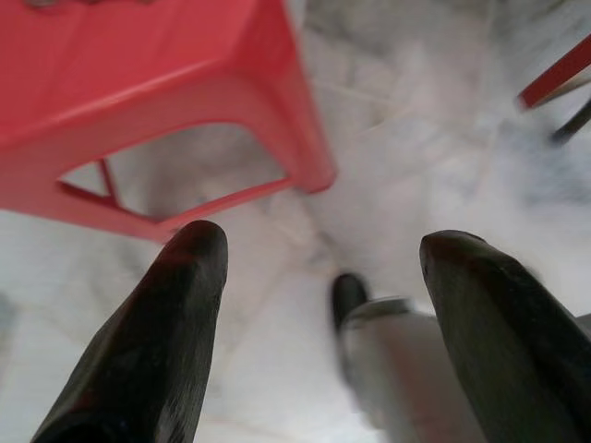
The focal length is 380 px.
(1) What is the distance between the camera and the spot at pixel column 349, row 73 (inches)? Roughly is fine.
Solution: 26in.
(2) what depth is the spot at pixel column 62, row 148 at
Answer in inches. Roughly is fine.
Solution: 9in.
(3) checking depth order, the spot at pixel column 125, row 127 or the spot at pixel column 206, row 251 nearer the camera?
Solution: The spot at pixel column 206, row 251.
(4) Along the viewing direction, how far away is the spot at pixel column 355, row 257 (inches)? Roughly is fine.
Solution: 25in.
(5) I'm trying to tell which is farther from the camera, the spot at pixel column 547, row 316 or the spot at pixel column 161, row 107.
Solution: The spot at pixel column 161, row 107.
